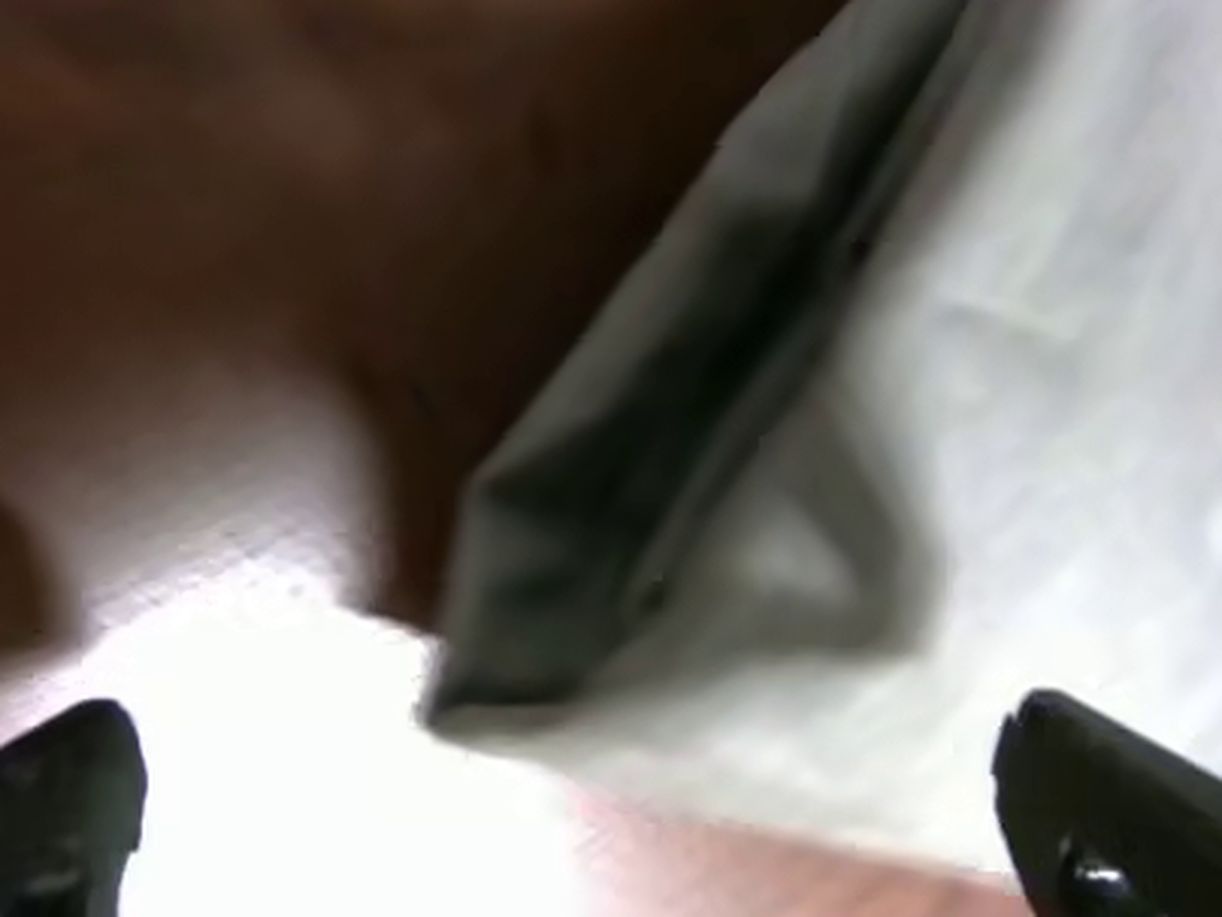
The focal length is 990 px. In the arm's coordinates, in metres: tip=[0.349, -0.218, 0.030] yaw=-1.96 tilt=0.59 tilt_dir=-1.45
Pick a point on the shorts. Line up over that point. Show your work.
Shorts: at (597, 597)
Going straight down, the gripper lands at: (414, 610)
Error right in the picture ≈ 0.024 m
Error up in the picture ≈ -0.001 m
Picture right, in the arm's axes = (cos(yaw), sin(yaw)) = (cos(-1.96), sin(-1.96)) = (-0.379, -0.925)
Picture up, in the arm's axes = (-sin(yaw), cos(yaw)) = (0.925, -0.379)
Move = error right × picture right + error up × picture up = 0.024 × (-0.379, -0.925) + (-0.001) × (0.925, -0.379) = (-0.010, -0.022) m
Target = tip + move = (0.349, -0.218) + (-0.010, -0.022) = (0.339, -0.240) m
Distance to move = √((-0.010)² + (-0.022)²) = 0.024 m
Already lined up (within 0.02 m)? 0.024 ≥ 0.02, so no
